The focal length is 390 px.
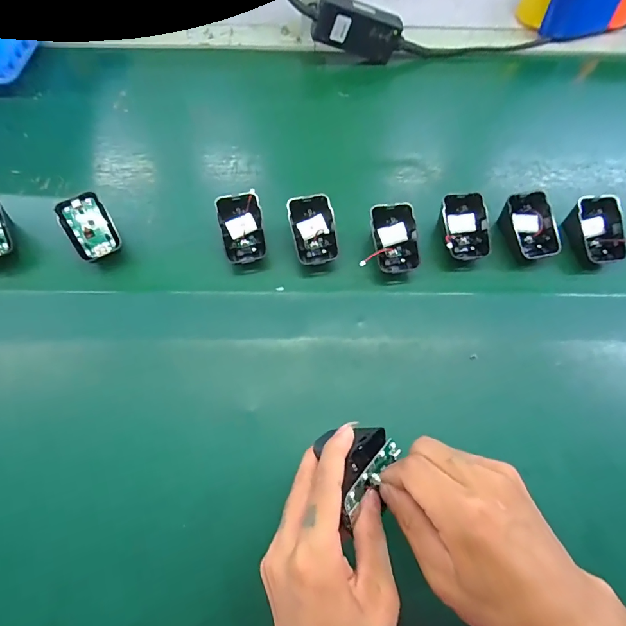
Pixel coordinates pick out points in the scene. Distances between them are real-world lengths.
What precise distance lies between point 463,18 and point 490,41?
2.73 inches

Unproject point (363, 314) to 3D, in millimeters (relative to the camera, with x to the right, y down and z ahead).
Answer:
(48, 2, 374)

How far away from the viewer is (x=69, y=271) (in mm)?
415

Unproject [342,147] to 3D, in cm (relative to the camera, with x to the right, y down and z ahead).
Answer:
(5.6, -31.3, 73.9)

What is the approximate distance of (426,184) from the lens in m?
0.759

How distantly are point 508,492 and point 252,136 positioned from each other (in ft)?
2.352

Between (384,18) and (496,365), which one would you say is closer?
(496,365)

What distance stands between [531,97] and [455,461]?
67.8cm

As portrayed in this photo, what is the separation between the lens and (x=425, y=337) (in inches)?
14.53

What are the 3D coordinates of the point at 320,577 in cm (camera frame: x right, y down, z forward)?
(0.4, 13.4, 20.0)

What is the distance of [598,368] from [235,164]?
2.198 feet

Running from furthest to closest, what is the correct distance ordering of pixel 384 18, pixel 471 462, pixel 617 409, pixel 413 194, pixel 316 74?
pixel 413 194
pixel 316 74
pixel 384 18
pixel 617 409
pixel 471 462

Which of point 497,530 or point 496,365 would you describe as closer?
point 497,530

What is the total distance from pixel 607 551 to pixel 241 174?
2.466 ft

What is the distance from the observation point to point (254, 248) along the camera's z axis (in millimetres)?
405

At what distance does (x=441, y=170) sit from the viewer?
747mm

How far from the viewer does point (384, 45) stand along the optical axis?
0.534 m

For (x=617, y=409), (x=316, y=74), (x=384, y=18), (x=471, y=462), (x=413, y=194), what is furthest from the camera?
(x=413, y=194)

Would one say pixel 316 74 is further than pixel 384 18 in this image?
Yes

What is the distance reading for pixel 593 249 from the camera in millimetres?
415

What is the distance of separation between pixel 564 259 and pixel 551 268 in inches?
0.79

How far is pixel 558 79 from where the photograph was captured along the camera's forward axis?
0.636 meters

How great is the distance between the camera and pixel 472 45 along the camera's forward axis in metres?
0.571
